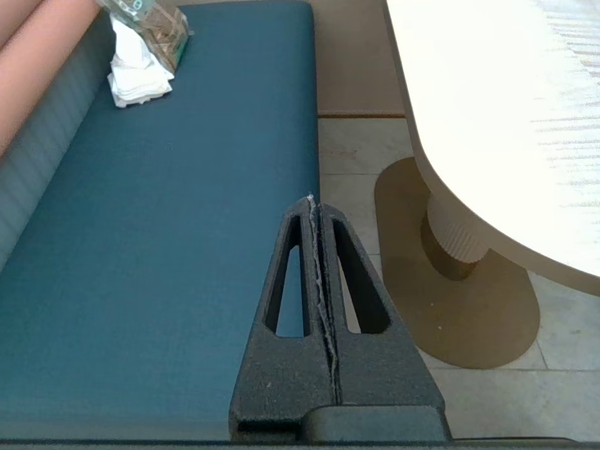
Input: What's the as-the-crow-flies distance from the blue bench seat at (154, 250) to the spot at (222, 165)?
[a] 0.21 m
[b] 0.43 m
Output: a
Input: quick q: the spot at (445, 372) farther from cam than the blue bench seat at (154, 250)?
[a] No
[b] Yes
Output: b
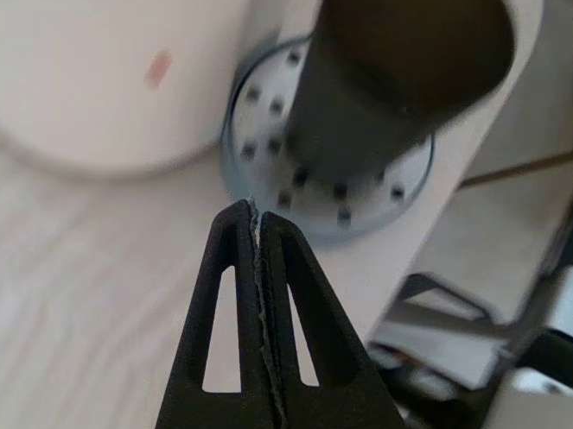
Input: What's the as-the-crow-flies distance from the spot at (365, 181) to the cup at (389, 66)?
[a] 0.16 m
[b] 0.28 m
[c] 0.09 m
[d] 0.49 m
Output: c
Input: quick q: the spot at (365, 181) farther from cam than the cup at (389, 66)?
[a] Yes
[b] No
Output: a
